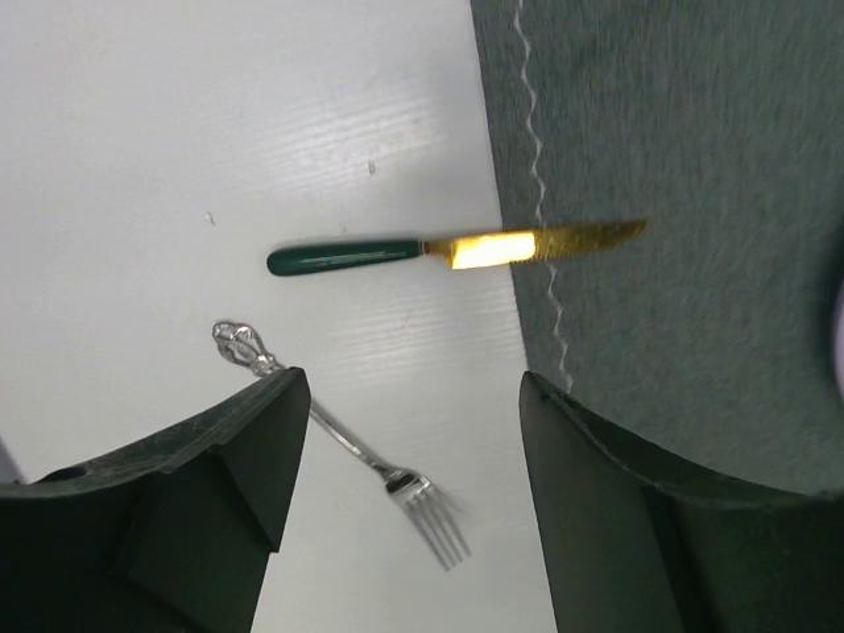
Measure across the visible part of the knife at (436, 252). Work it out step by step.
Real size ≈ 18.9 cm
Edges: (268, 265), (632, 238)
Size in pixels = √((632 − 268)² + (265 − 238)²) = 365 px
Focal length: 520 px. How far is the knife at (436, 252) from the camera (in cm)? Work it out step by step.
Distance = focal length × real size / size in pixels = 520 × 18.9 / 365 = 26.9 cm
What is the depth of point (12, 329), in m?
0.305
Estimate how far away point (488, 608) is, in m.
0.364
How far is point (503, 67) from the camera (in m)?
0.236
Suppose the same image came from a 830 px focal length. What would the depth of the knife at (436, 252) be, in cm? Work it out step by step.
Distance = focal length × real size / size in pixels = 830 × 18.9 / 365 = 43.0 cm
